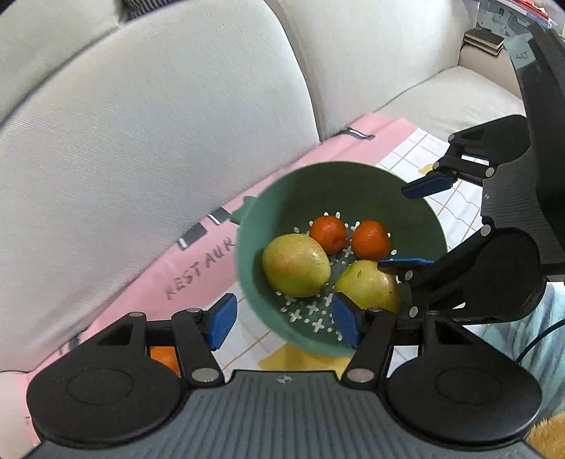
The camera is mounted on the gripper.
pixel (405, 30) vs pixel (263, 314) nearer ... Pixel (263, 314).
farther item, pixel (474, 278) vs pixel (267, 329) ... Pixel (267, 329).
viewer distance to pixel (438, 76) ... 56cm.
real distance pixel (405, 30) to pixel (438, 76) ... 20cm.
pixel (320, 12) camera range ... 32cm.
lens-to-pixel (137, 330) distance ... 8cm.
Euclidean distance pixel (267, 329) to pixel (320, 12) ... 49cm.
